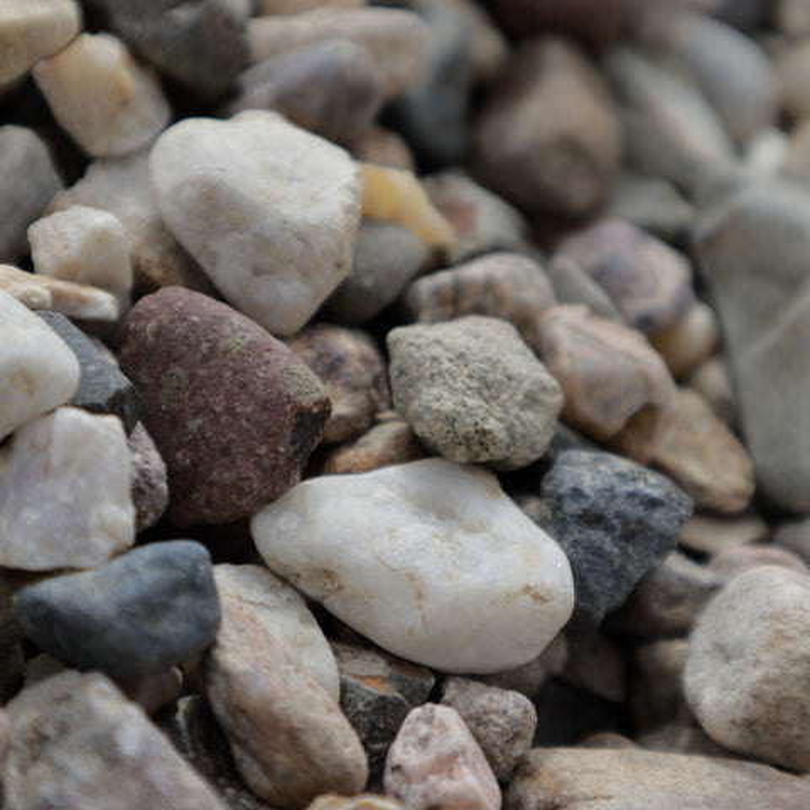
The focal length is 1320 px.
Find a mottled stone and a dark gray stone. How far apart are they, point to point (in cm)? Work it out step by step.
Mottled stone: at (218, 409), depth ≈ 12.7 cm
Dark gray stone: at (127, 611), depth ≈ 11.2 cm
Offset across the image ≈ 1.8 cm
Depth offset = 12.7 - 11.2 = 1.5 cm
Total distance = √(offset across the image² + depth offset²) = √(1.8² + 1.5²) = 2.3 cm
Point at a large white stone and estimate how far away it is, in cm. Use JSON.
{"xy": [424, 564], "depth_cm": 12.7}
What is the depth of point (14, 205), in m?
0.138
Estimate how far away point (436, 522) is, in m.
0.132
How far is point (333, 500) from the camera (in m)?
0.130
